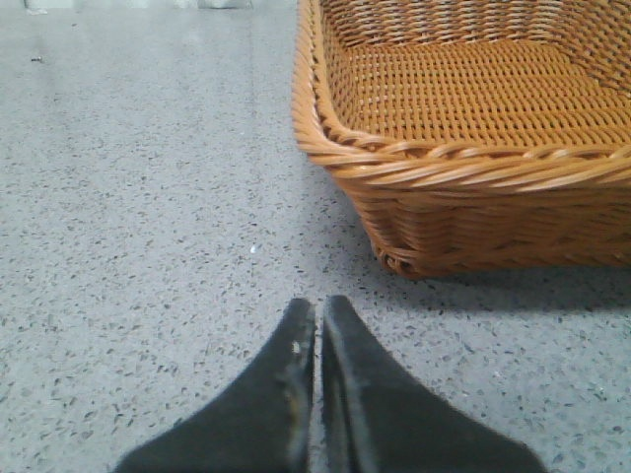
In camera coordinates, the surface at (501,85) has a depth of 339 millimetres.
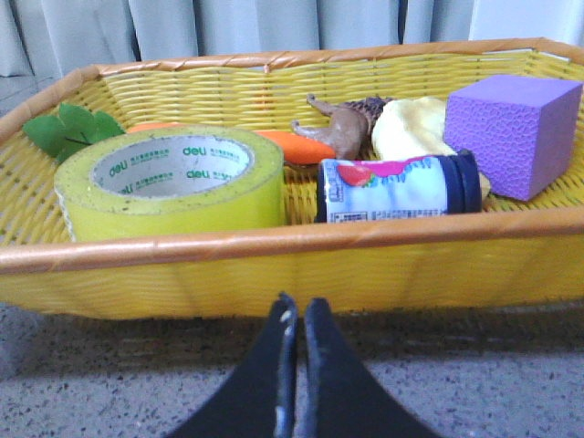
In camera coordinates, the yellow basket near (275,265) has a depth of 156 millimetres.
